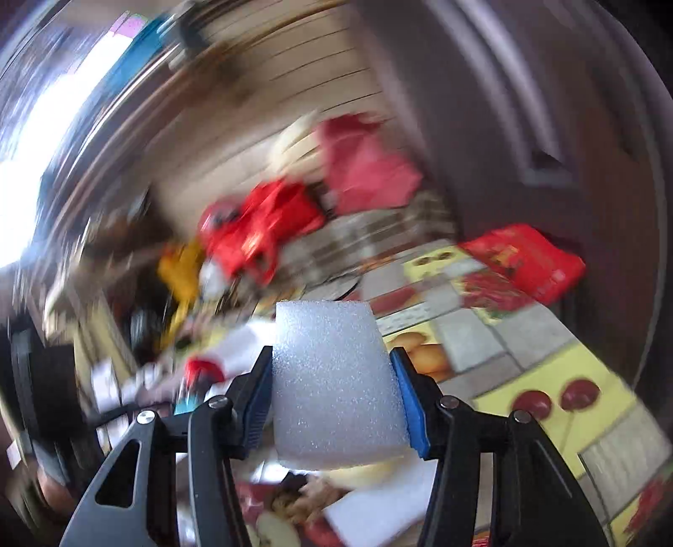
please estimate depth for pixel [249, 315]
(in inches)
25.4 inches

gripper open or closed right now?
It's partly open, with its fingers apart on either side of a pale block.

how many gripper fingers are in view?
Two fingers.

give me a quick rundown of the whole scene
A black two-fingered gripper has a white, foam-like block between its fingers, above a table covered with a fruit-patterned cloth. Red and yellow bags and other clutter sit toward the back and left, with a plank-like wall behind and a dark brown panelled surface on the right. A bright light comes in at the upper left, and much of the background is blurry.

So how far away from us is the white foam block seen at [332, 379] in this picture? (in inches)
4.0 inches

